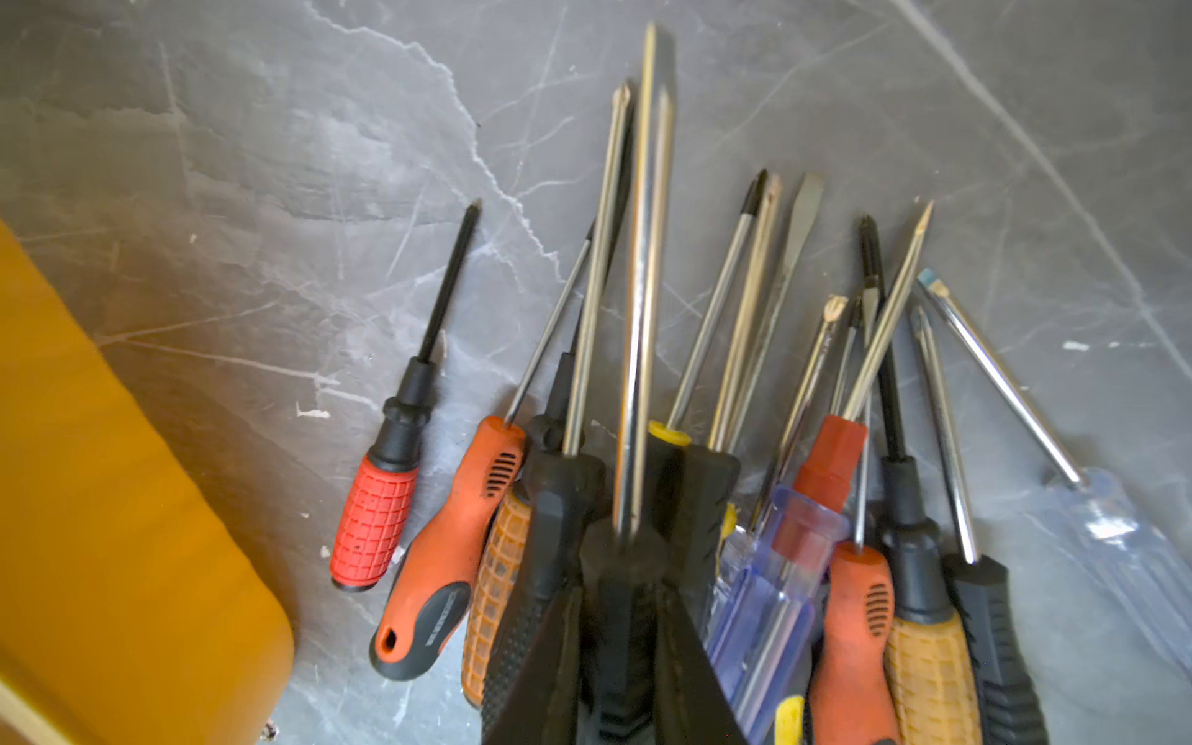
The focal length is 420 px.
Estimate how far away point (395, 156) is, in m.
0.133
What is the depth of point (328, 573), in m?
0.159
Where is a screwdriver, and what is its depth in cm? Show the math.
Pixel: (370, 523)
Endpoints: (350, 591), (473, 202)
Apparent span = sqrt((473 - 350)^2 + (591 - 202)^2) = 408 px
True span: about 12.4 cm
Depth = focal length * true span / apparent span = 420 * 12.4 / 408 = 12.8 cm
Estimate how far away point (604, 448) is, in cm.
13.8
